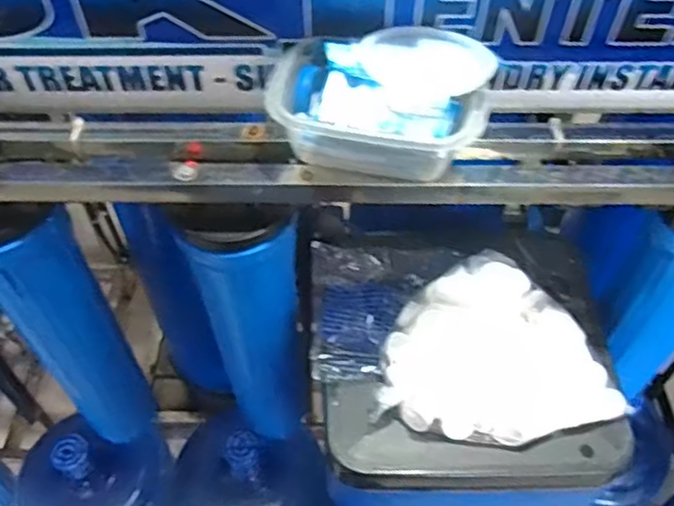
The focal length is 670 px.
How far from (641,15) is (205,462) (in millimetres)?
880

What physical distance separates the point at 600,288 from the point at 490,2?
0.38m

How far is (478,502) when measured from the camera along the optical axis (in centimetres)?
77.6

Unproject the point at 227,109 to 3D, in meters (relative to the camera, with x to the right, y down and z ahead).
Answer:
(-0.112, -0.146, 0.678)

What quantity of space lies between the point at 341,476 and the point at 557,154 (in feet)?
1.37

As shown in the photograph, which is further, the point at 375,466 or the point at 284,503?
the point at 284,503

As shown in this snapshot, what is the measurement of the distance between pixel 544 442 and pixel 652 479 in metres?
0.55

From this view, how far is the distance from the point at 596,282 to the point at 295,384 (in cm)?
45.2

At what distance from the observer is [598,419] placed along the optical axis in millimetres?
685

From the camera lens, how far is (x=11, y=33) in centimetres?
60.5

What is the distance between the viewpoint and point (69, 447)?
99.3cm

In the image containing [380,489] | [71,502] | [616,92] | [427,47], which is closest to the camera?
[427,47]

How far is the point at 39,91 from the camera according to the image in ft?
2.14

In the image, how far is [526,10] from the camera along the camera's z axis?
0.58m

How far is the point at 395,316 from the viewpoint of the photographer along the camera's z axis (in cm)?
75.0

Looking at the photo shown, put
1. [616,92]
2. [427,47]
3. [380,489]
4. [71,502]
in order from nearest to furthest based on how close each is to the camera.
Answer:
[427,47] < [616,92] < [380,489] < [71,502]

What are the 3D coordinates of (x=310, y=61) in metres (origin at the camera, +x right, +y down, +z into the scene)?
(-0.024, -0.173, 0.601)

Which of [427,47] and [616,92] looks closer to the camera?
[427,47]

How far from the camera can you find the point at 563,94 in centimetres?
65.1

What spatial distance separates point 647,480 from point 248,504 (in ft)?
2.16

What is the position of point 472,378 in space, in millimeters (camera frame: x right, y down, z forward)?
(141, 131, 693)

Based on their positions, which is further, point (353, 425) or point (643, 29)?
point (353, 425)

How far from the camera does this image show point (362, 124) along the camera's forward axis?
0.53 metres
